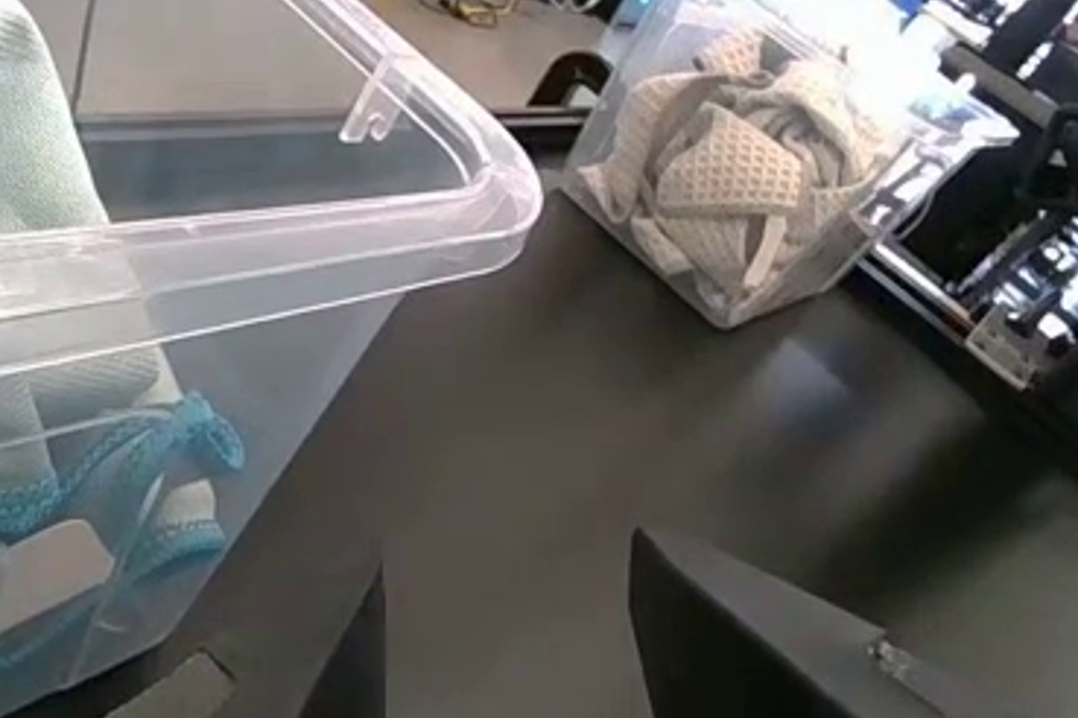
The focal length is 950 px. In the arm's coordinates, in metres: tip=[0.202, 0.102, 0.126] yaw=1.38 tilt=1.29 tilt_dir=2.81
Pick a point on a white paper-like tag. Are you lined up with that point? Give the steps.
White paper-like tag: pixel (62, 564)
Spot straight below the gripper: below the image
Offset right in the image ≈ -0.047 m
Offset up in the image ≈ 0.044 m
Image right, in the arm's axes = (cos(yaw), sin(yaw)) = (cos(1.38), sin(1.38)) = (0.190, 0.982)
Image up, in the arm's axes = (-sin(yaw), cos(yaw)) = (-0.982, 0.190)
Move = offset right × image right + offset up × image up = -0.047 × (0.190, 0.982) + 0.044 × (-0.982, 0.190) = (-0.052, -0.038) m
Target = tip + move = (0.202, 0.102) + (-0.052, -0.038) = (0.150, 0.064) m
Length of the move = √((-0.052)² + (-0.038)²) = 0.064 m
Lined up (within 0.02 m)? 0.064 ≥ 0.02, so no
